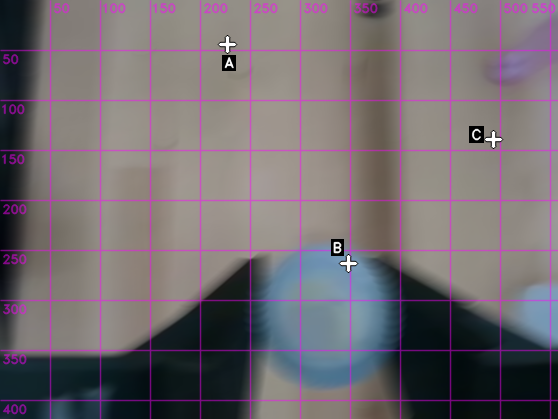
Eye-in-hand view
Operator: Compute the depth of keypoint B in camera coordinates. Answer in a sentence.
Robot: The camera is 8.6 cm from keypoint B.
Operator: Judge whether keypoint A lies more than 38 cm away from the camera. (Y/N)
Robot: N
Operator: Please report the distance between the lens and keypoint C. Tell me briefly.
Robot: Estimated at 25.2 cm.
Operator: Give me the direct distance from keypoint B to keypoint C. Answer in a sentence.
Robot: I'd say 21.8 cm.
